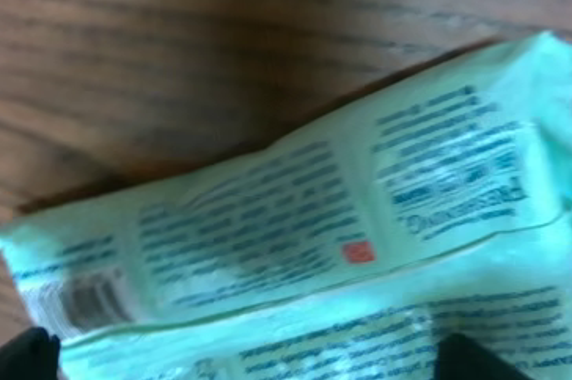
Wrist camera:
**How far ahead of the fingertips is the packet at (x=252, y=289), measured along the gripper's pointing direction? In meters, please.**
0.008 meters

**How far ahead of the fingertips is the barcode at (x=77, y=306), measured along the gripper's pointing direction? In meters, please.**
0.011 meters

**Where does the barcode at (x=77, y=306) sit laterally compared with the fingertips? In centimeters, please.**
left: 3.7 centimeters

